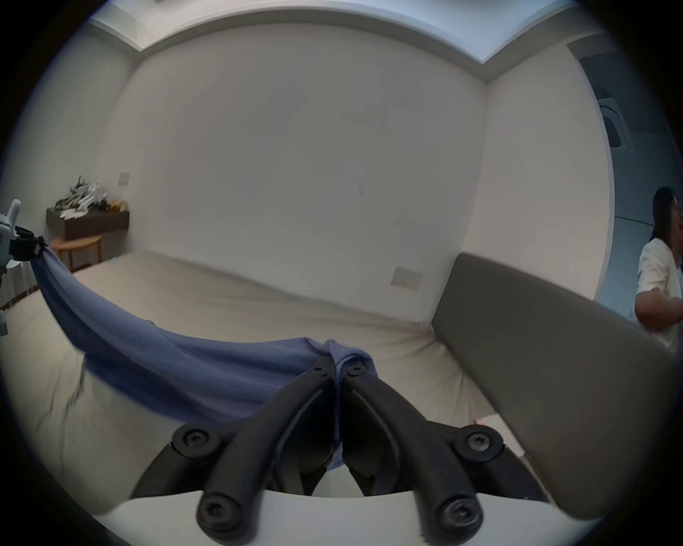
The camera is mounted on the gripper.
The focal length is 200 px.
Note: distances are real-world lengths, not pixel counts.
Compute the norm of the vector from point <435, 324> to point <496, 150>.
Around 111.6 cm

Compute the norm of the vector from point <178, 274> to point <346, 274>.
Around 92.5 cm

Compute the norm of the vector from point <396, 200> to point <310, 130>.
Around 59.7 cm

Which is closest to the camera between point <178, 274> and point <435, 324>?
Point <178, 274>

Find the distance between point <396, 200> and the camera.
Around 99.9 cm

